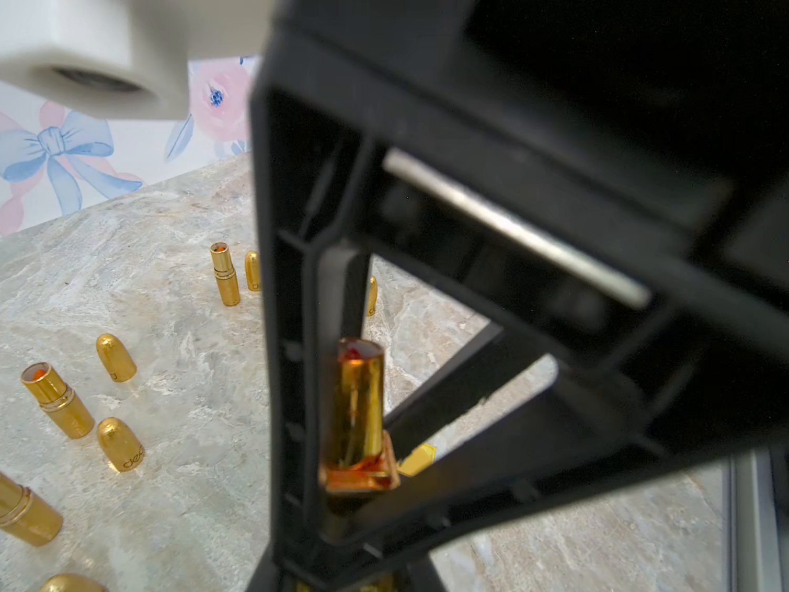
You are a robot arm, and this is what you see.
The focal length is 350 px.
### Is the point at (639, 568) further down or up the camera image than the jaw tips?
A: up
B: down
B

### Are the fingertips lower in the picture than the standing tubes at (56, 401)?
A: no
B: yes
B

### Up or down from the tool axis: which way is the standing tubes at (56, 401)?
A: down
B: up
A

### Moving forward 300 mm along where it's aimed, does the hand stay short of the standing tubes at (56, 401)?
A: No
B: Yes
A

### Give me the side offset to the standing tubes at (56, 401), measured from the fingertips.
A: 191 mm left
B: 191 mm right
A

